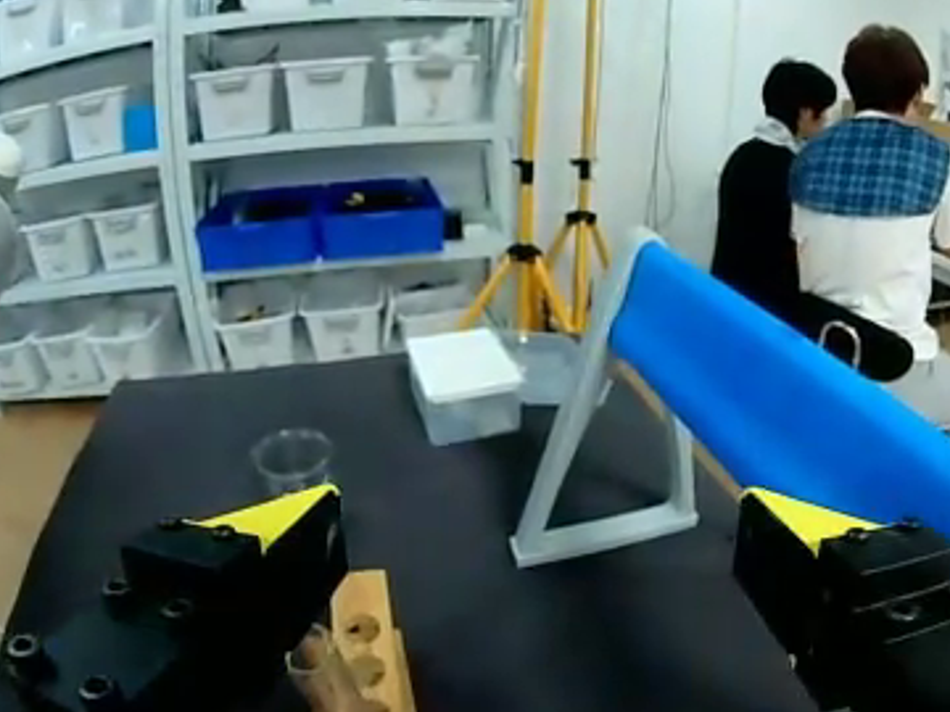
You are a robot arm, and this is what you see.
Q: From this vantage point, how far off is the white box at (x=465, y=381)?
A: I'd estimate 0.565 metres.
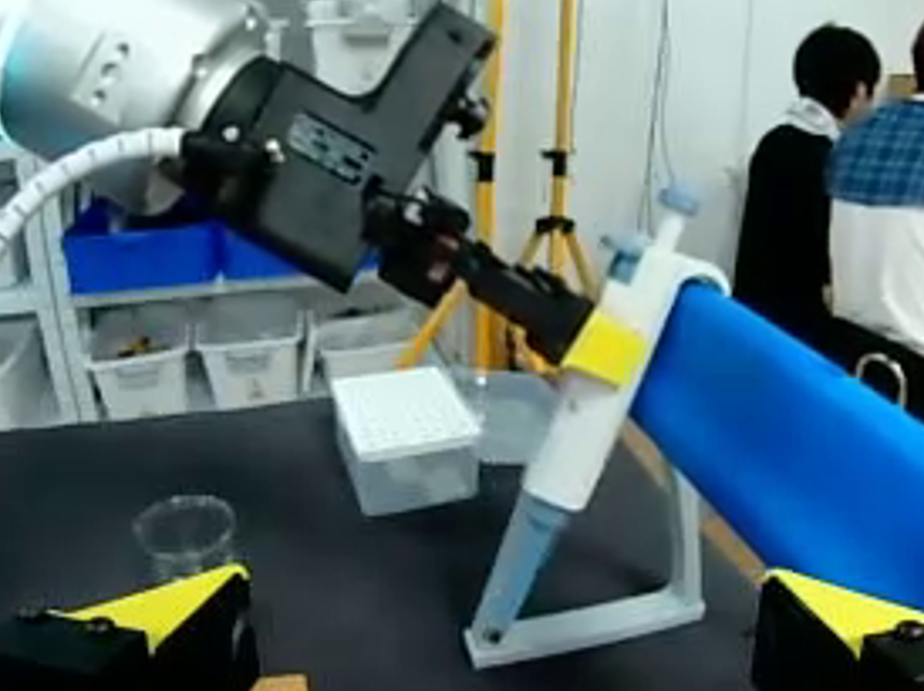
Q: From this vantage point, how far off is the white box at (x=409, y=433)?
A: I'd estimate 0.564 metres.
